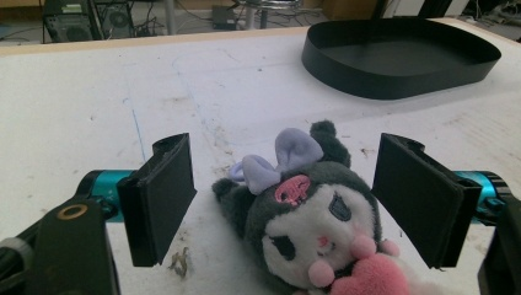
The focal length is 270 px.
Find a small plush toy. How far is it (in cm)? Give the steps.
Location: (301, 210)
Edges: (259, 261), (373, 196)
Apparent size = sqrt((373 - 259)**2 + (261 - 196)**2) = 131 px
Actual size ~ 6.1 cm
Depth = focal length * actual size / apparent size = 270 * 6.1 / 131 = 12.6 cm
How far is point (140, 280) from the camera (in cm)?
13.9
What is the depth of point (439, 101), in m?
0.307
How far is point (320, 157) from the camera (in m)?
0.151
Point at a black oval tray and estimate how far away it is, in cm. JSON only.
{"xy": [387, 58], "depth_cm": 38.1}
